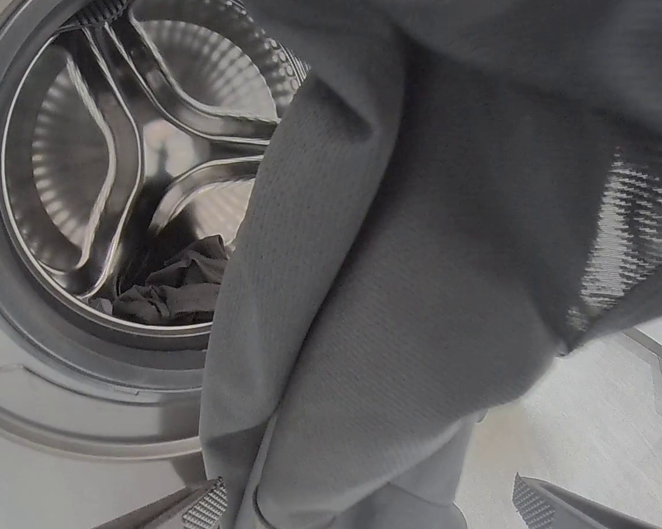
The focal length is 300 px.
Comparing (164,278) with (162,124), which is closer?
(164,278)

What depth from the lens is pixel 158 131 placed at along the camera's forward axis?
36.9 cm

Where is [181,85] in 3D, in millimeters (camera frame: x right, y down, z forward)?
(-200, -247, 374)

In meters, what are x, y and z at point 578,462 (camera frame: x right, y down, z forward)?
(0.647, 0.486, 0.521)

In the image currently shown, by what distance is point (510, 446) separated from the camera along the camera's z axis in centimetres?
56.4

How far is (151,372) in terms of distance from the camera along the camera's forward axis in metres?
0.202

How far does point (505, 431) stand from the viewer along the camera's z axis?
612mm

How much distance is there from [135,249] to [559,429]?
1.082 meters

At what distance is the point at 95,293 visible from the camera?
40.0 cm

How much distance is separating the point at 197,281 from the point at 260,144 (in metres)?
0.271

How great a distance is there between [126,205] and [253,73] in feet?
0.867

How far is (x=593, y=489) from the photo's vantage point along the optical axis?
43.5 centimetres

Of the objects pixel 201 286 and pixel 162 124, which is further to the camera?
pixel 162 124

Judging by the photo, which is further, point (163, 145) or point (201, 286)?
point (163, 145)

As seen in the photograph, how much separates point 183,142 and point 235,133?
78 millimetres

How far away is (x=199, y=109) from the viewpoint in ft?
1.296

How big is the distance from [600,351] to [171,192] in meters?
1.996

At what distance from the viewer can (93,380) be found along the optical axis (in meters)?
0.171

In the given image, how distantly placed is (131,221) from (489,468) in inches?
31.54

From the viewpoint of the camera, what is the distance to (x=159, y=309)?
10.28 inches

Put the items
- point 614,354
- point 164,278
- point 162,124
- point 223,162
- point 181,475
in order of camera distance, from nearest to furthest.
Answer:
1. point 181,475
2. point 164,278
3. point 162,124
4. point 223,162
5. point 614,354

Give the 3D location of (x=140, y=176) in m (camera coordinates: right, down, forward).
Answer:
(-0.249, -0.124, 0.372)

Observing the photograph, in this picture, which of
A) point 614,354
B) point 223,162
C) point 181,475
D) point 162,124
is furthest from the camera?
point 614,354
